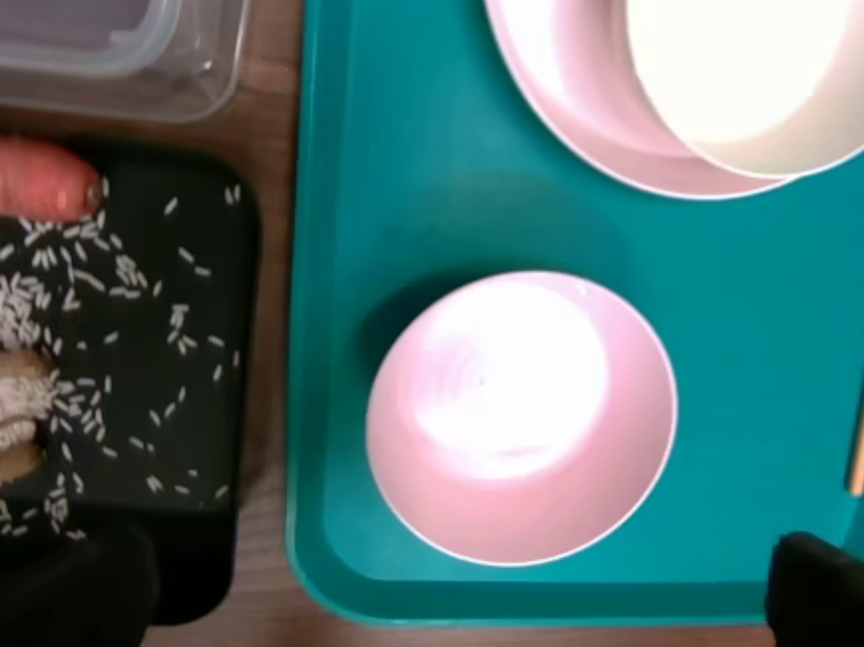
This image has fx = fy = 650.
The teal tray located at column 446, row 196 sits 264 mm from the camera.
The gap from the gripper tips to the bowl located at column 522, row 419 is around 196 mm.
You point straight at the teal tray after moving 6 mm to the left and 4 mm up.
